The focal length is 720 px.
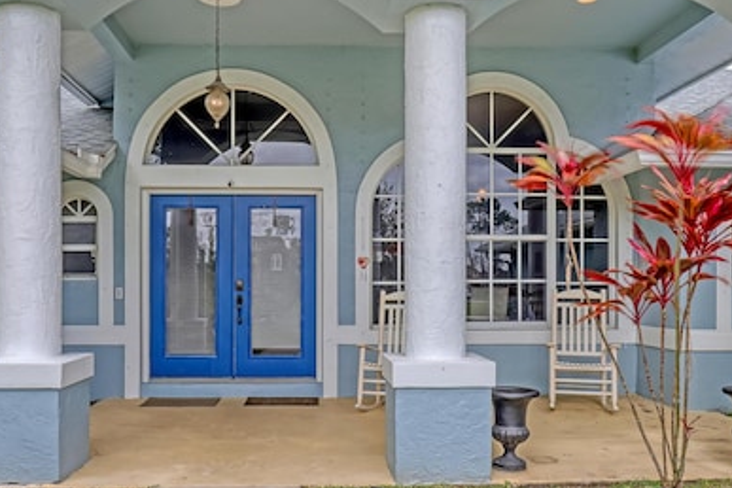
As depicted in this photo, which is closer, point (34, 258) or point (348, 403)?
point (34, 258)

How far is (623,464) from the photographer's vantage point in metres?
4.81

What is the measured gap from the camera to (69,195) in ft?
23.2

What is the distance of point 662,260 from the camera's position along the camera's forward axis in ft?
12.4

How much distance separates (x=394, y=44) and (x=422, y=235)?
3.58 m

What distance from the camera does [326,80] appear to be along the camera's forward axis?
744 cm

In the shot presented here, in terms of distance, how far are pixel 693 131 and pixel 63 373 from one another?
12.1ft

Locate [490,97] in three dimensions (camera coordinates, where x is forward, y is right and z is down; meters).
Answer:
(7.69, 1.29, -1.51)

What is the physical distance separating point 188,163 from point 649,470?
505 cm

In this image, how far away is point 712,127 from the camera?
3632 millimetres

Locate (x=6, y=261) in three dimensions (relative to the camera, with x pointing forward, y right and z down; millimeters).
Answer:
(4249, -2176, 109)

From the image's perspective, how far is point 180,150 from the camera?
24.2ft

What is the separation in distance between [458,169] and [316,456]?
7.03ft

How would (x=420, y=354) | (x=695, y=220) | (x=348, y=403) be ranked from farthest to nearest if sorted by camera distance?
(x=348, y=403), (x=420, y=354), (x=695, y=220)

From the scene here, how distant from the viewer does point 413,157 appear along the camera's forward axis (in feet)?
14.7

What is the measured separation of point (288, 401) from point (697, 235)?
4256mm

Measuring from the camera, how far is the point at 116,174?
7157 millimetres

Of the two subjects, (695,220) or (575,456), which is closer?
(695,220)

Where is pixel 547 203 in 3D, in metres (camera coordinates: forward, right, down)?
(7.58, 1.86, -0.41)

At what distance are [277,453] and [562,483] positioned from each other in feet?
6.22

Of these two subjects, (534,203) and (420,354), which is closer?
(420,354)

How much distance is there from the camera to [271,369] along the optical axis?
24.0 ft

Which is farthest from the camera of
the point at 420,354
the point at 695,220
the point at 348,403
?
the point at 348,403
